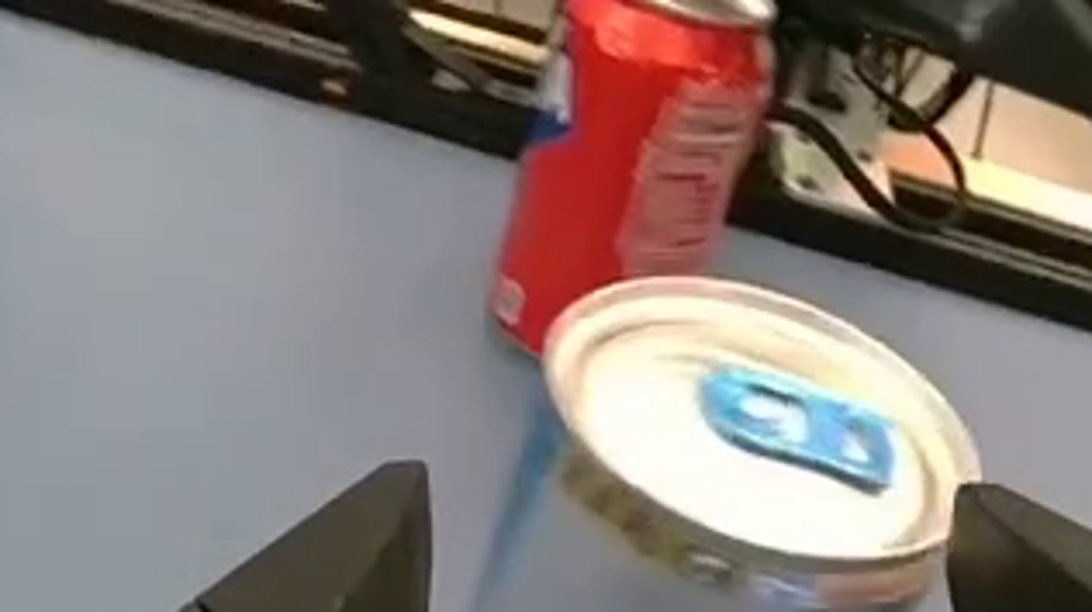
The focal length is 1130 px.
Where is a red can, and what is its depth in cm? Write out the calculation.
Location: (658, 67)
Endpoints: (532, 133), (729, 186)
Size in pixels = √((729 − 532)² + (186 − 133)²) = 204 px
Physical size ≈ 5.9 cm
Depth = focal length × physical size ÷ size in pixels = 1130 × 5.9 ÷ 204 = 32.7 cm
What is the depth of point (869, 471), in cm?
12.4
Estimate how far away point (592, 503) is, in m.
0.12
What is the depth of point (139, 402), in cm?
29.7
